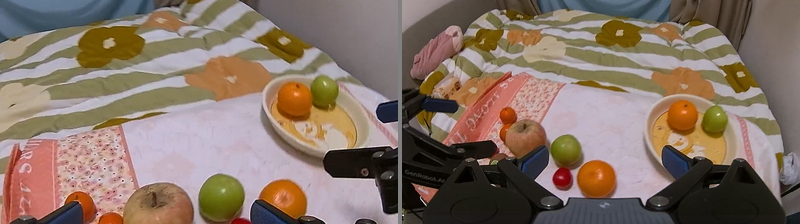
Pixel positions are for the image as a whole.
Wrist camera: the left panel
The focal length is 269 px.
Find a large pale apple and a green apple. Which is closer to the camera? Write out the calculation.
Large pale apple: at (158, 216), depth ≈ 24.5 cm
Green apple: at (220, 197), depth ≈ 27.9 cm
Depths: 24.5 < 27.9
Closer: large pale apple
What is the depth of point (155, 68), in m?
0.864
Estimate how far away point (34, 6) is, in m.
1.194
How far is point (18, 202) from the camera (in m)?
0.303
